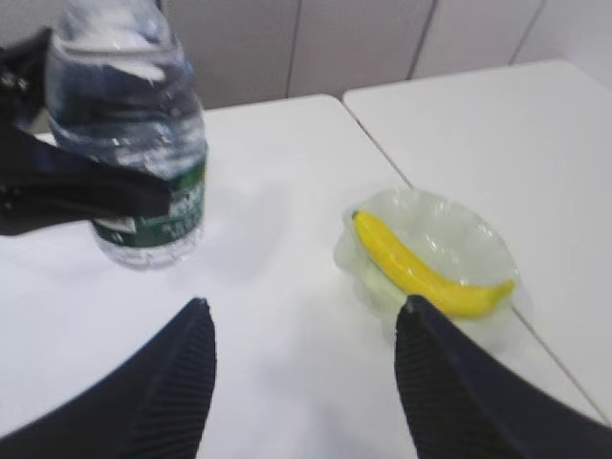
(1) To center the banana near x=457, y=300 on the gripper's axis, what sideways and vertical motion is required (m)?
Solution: right: 0.178 m / down: 0.235 m
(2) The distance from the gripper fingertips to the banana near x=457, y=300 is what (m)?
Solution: 0.446 m
